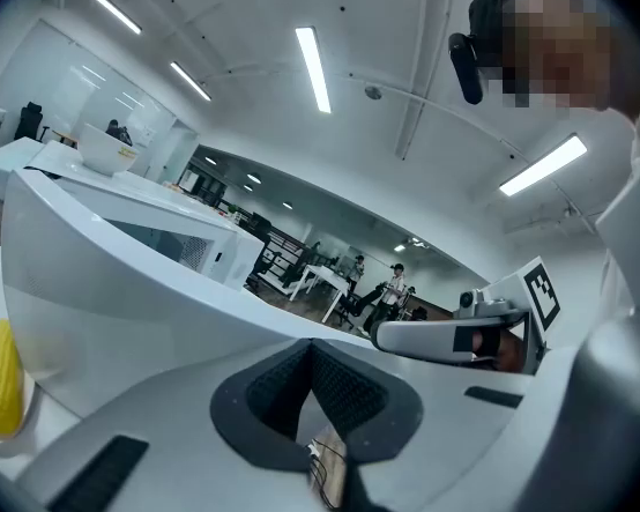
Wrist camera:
- Give me the depth of pixel (x=436, y=332).
- 0.11m.
- Out of pixel (x=295, y=309) and pixel (x=447, y=295), which one is the farther away?
- Pixel (x=447, y=295).
- Pixel (x=431, y=291) — depth?
- 4.59m.
